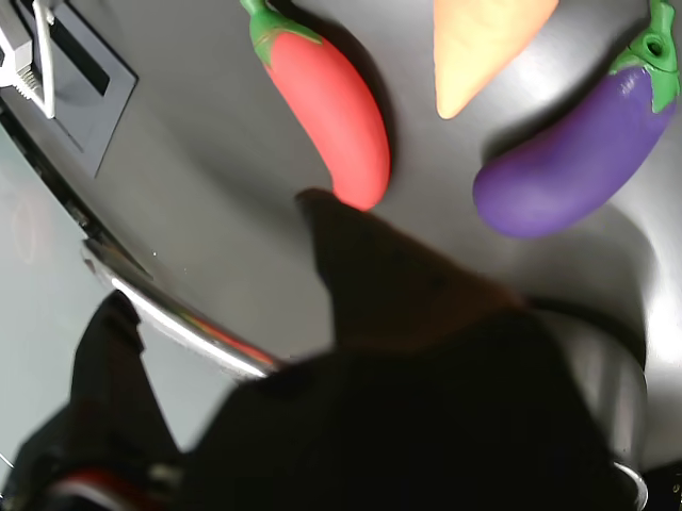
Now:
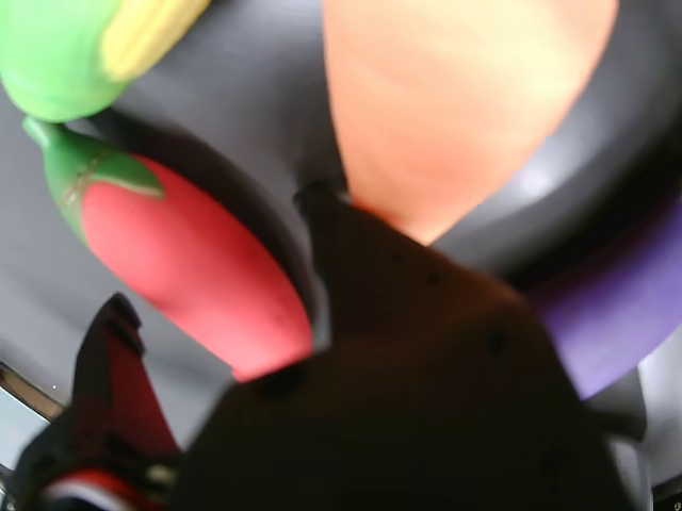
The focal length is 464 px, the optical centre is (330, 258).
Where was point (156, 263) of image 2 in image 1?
[310, 79]
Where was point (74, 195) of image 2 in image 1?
[267, 38]
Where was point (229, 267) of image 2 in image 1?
[351, 93]
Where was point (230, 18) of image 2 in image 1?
out of view
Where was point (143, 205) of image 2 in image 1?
[310, 47]
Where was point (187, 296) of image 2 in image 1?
[323, 104]
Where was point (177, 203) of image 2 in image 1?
[329, 51]
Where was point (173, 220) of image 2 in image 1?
[325, 58]
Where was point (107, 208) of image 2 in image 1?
[289, 44]
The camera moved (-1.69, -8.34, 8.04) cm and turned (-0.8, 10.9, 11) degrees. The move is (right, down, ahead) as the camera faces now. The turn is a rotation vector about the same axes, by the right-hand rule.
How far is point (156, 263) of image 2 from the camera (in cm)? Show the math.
In image 1: (310, 79)
Lens distortion: too large to triangulate
Estimated depth: about 12.0 cm
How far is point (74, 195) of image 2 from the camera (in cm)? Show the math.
In image 1: (267, 38)
Lens distortion: too large to triangulate
Estimated depth: about 11.1 cm
